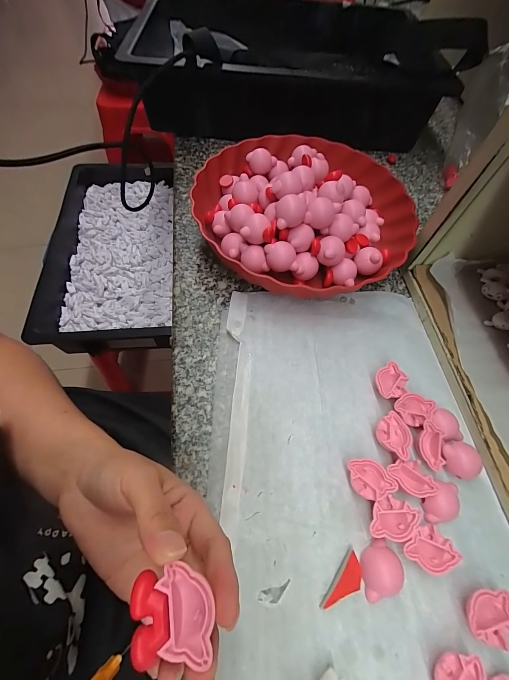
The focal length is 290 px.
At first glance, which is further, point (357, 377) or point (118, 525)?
point (357, 377)

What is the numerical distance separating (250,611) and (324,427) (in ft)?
0.440

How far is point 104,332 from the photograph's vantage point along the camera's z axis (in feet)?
1.531

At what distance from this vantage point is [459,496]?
0.233m

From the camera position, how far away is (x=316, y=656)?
18.2 centimetres

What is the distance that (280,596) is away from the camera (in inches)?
7.63

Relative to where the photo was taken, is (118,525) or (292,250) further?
(292,250)

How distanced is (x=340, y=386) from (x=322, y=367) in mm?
23

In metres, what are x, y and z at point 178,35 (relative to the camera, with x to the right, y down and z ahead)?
(-0.142, -0.569, 0.548)

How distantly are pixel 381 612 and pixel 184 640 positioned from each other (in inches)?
5.79

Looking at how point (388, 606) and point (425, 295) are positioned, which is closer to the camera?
point (388, 606)

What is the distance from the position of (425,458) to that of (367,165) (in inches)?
13.56

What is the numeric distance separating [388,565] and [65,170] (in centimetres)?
134.2

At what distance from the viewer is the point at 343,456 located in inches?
9.49

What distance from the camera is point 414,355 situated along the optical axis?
0.954 feet

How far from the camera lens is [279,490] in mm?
224

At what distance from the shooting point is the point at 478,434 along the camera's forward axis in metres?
0.246

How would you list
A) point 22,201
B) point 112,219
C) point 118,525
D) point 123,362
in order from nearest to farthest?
1. point 118,525
2. point 112,219
3. point 123,362
4. point 22,201

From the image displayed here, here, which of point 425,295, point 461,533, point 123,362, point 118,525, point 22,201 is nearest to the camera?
point 118,525

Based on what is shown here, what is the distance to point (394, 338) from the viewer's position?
0.297 metres

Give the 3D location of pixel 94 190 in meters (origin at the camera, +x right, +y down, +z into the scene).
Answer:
(-0.368, -0.344, 0.673)

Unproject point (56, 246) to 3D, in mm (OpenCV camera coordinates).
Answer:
(-399, -188, 589)

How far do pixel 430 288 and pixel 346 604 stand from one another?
0.288m
